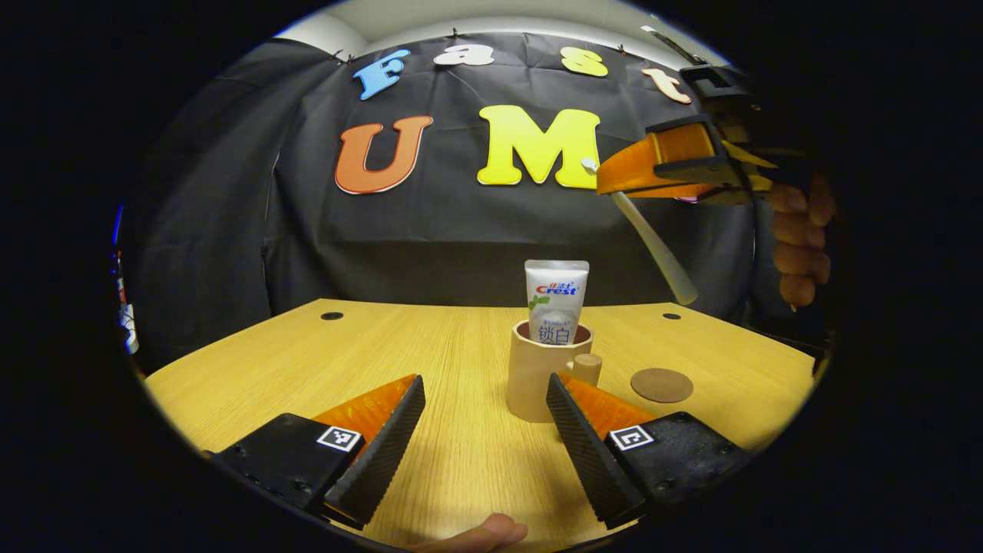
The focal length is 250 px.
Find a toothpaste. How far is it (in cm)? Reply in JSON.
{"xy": [554, 277], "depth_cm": 17.0}
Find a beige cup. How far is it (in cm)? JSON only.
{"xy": [537, 359], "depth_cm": 18.4}
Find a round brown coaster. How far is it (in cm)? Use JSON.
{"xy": [660, 385], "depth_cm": 22.6}
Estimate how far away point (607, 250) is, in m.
0.571
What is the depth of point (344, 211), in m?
0.553
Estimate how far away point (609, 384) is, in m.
0.250
